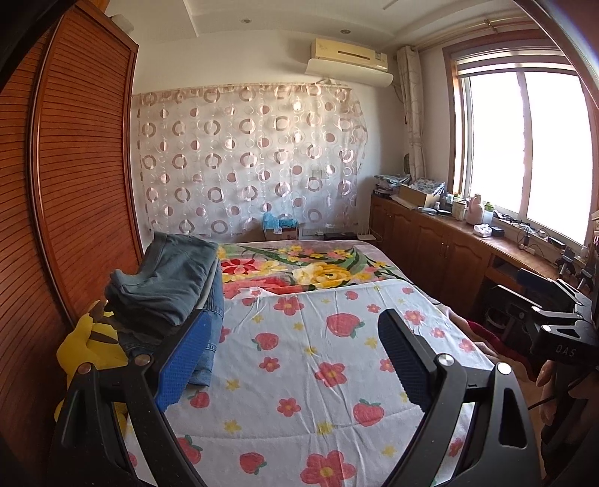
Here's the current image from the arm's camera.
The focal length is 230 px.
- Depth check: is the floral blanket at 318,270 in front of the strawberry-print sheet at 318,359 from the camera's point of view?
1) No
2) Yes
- 1)
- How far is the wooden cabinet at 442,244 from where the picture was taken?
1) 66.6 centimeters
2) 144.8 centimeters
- 2)
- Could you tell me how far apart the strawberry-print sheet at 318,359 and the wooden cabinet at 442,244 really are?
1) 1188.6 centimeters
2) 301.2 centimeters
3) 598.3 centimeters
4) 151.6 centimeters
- 4)
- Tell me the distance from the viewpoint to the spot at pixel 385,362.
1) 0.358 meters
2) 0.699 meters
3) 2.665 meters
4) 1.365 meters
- 1)
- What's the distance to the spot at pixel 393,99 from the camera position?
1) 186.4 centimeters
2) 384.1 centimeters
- 1)
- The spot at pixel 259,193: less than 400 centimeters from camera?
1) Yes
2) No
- 1)
